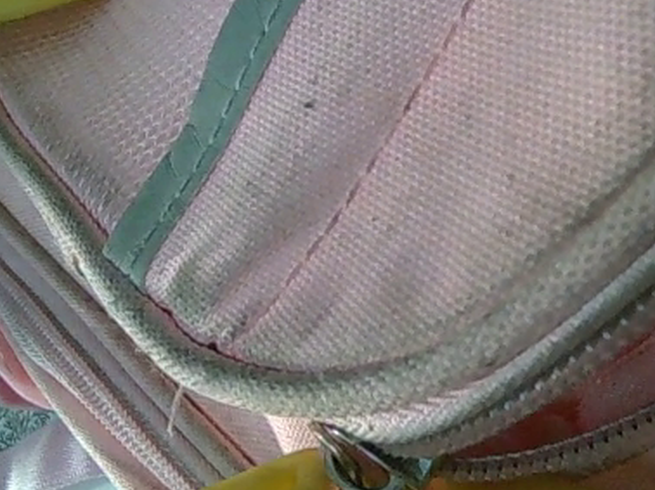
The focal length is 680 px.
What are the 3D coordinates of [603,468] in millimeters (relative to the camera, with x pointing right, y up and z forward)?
(32, -26, 76)

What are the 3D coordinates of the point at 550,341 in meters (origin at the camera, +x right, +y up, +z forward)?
(0.021, -0.009, 0.063)

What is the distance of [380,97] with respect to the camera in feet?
0.26

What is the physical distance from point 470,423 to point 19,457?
0.21 m

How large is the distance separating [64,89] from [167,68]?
0.078ft

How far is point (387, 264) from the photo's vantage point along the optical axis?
7.5 centimetres

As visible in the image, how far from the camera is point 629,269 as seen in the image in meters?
0.06

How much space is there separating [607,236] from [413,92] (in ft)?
0.09

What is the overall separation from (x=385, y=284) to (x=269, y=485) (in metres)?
0.03

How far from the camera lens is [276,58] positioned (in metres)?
0.09

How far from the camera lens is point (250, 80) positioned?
3.68 inches

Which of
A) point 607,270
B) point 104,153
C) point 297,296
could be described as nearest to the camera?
point 607,270

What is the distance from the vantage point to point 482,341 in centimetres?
6.6

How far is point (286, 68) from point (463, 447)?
5.2 centimetres

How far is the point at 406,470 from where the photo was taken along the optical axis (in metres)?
0.08

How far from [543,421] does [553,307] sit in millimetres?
19

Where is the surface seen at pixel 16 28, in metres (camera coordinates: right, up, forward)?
(-0.060, 0.042, 0.133)

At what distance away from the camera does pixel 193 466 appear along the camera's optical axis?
0.390 feet

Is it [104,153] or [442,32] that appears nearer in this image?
[442,32]

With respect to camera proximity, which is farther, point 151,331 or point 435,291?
point 151,331

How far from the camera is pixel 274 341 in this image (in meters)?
0.08

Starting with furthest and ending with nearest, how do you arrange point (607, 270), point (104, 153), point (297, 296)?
1. point (104, 153)
2. point (297, 296)
3. point (607, 270)

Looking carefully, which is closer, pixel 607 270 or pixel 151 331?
pixel 607 270
